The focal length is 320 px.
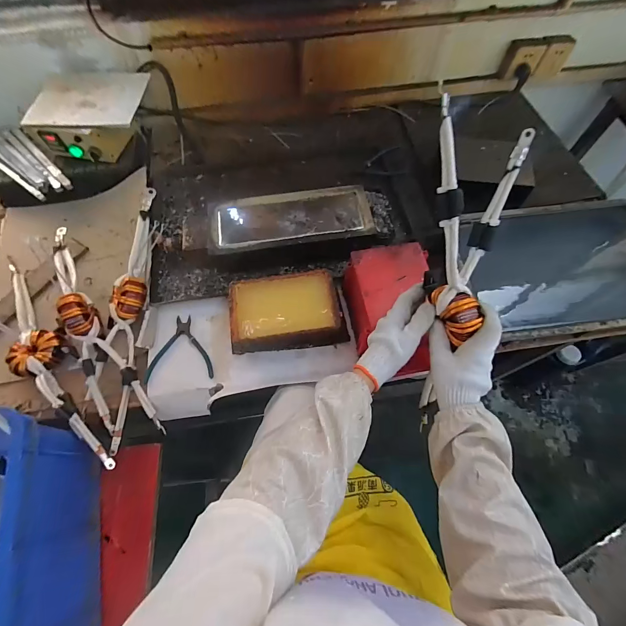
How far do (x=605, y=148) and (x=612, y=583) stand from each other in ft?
4.744

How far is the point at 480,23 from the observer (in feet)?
2.877

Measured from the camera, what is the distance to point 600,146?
46.52 inches

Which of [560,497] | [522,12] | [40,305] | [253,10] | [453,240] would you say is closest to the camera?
[453,240]

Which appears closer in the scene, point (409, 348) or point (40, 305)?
point (409, 348)

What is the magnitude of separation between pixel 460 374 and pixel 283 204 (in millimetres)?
490

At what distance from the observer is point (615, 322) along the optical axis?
0.591 meters

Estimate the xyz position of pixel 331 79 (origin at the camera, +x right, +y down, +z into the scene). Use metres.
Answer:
(0.056, -0.722, 0.994)

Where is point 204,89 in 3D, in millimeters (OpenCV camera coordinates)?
(-311, -641, 921)

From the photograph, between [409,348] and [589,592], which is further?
[589,592]

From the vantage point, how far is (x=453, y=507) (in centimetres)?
37.9

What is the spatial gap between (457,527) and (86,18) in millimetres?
1230

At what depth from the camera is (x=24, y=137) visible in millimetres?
846

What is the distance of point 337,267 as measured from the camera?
0.715 m

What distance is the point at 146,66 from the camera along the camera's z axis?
2.719 feet

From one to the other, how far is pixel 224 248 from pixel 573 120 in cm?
143.6

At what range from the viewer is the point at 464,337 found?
41.8 cm

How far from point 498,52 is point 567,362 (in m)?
1.012

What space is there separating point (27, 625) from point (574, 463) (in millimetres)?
1642

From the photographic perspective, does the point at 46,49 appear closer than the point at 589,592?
Yes

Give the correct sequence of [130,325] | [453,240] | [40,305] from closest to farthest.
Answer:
[453,240]
[130,325]
[40,305]

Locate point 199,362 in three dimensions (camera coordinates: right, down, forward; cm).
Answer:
(-22.1, 9.6, 62.3)

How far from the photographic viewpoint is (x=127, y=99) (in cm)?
77.6
